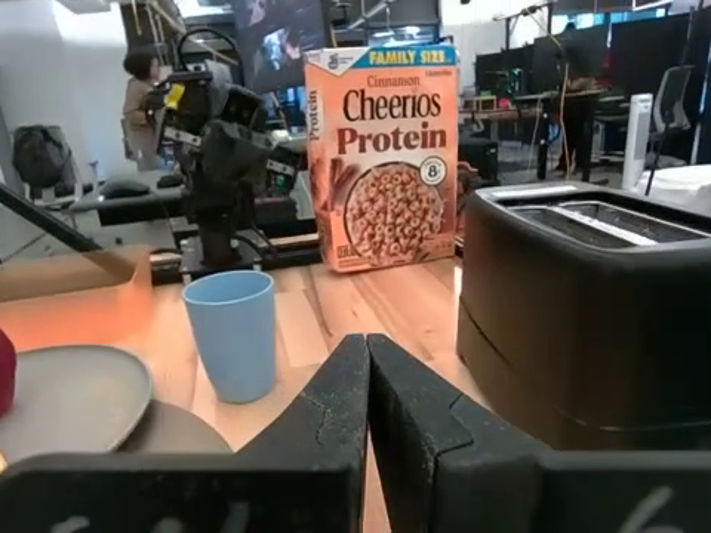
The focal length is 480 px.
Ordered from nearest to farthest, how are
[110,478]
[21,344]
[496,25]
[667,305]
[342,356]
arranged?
[110,478] → [342,356] → [667,305] → [21,344] → [496,25]

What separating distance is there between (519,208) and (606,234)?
0.299 ft

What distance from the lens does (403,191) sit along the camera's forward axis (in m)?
0.719

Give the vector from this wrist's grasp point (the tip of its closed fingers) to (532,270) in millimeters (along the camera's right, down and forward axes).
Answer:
(111, -17, 210)

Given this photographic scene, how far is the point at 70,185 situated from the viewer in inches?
152.55

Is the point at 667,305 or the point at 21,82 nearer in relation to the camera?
the point at 667,305

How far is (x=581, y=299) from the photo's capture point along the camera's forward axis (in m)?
0.274

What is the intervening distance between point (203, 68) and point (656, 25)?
5242mm

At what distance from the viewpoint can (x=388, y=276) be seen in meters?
0.703

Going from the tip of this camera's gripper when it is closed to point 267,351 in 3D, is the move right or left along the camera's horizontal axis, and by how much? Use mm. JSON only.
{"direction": "left", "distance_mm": 81}

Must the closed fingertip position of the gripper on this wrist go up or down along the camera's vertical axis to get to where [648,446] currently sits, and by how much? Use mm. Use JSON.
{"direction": "down", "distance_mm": 83}

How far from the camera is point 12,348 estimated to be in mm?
419

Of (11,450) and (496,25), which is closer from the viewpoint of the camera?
(11,450)

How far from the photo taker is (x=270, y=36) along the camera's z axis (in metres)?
1.335

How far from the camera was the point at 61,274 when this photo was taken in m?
0.672

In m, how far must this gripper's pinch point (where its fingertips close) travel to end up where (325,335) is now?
0.436

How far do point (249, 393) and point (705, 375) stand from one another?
1.061ft

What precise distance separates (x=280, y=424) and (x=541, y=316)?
0.905 ft

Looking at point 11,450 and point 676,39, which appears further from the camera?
point 676,39

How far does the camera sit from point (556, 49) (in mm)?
4572

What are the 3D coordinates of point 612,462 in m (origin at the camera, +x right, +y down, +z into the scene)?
(0.019, 0.014, 0.036)

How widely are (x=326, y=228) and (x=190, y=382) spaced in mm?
318

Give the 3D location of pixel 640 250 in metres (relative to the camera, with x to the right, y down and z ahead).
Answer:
(0.152, -0.008, 0.264)

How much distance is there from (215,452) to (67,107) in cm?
534.6

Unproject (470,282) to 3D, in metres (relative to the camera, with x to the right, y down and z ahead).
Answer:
(0.101, 0.014, 0.431)

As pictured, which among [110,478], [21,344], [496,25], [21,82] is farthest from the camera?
[496,25]

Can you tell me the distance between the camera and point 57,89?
450.7 cm
